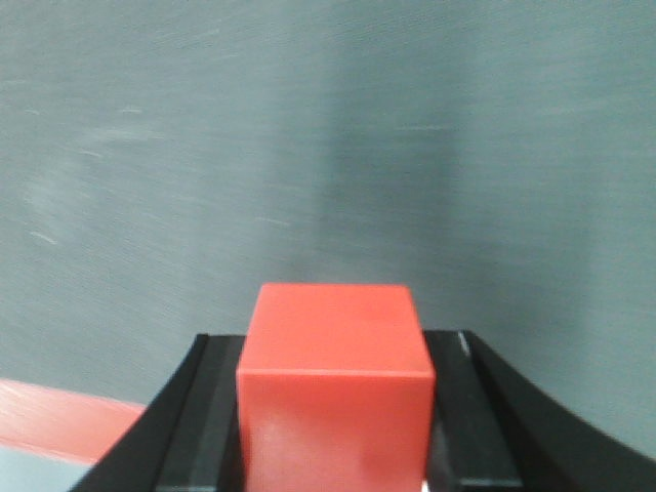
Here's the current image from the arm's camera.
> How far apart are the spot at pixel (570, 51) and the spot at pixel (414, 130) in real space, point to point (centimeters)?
6.6
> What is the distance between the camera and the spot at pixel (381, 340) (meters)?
0.094
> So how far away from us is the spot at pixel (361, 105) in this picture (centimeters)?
21.4
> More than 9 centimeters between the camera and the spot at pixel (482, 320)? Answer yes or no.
Yes
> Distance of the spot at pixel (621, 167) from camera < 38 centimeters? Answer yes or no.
Yes
